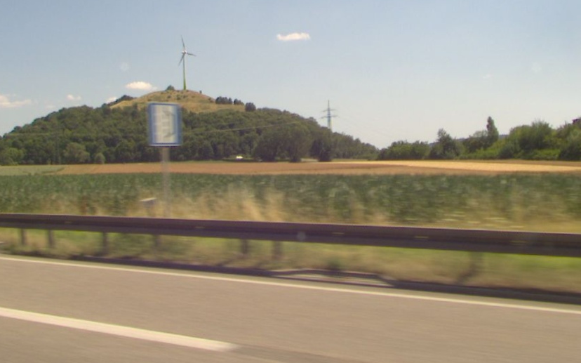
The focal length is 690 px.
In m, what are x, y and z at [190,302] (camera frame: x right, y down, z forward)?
(-1.24, 1.44, 8.54)

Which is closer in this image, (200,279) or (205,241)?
(200,279)

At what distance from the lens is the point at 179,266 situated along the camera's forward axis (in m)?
11.8

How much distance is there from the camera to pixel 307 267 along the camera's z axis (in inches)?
435

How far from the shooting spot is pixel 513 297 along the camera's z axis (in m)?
8.88

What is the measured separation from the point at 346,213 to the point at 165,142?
8.56 meters

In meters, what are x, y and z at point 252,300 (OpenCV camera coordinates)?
(-0.49, 1.45, 8.71)

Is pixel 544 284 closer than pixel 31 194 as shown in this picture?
Yes

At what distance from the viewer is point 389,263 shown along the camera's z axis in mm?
10884

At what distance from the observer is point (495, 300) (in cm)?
873

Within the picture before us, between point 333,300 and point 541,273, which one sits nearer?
point 333,300

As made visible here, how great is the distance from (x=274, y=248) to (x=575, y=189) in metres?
12.9

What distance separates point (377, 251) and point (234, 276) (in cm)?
269

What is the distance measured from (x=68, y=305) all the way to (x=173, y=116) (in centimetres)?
619

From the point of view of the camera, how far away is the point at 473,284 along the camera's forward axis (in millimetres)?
9339

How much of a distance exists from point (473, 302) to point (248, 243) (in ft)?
14.3

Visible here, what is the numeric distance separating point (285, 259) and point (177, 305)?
3352 millimetres

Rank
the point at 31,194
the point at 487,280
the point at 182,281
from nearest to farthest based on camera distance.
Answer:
the point at 487,280 → the point at 182,281 → the point at 31,194

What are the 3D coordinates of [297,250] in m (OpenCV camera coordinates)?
(0.11, 1.12, 11.71)

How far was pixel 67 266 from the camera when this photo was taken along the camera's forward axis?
11985 millimetres

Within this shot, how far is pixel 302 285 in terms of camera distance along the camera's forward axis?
993 centimetres

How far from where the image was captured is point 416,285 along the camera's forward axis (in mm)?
9575

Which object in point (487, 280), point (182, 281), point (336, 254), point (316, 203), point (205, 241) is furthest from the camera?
point (316, 203)
